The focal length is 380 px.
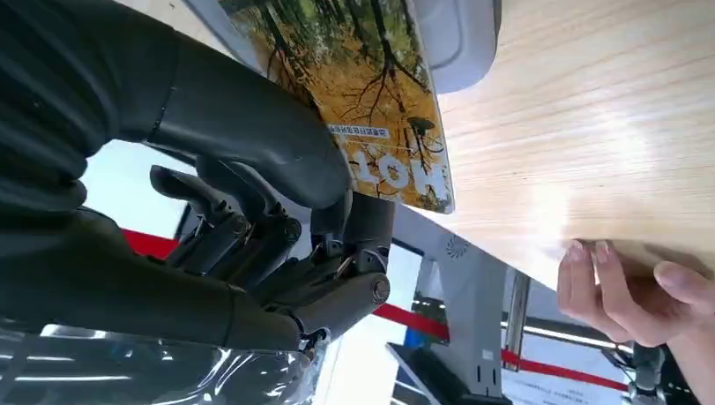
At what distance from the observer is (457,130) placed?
7.66 inches

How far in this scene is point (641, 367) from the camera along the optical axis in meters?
1.564

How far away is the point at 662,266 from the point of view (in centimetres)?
30.1

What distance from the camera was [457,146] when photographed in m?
0.212

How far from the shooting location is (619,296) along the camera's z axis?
1.001ft
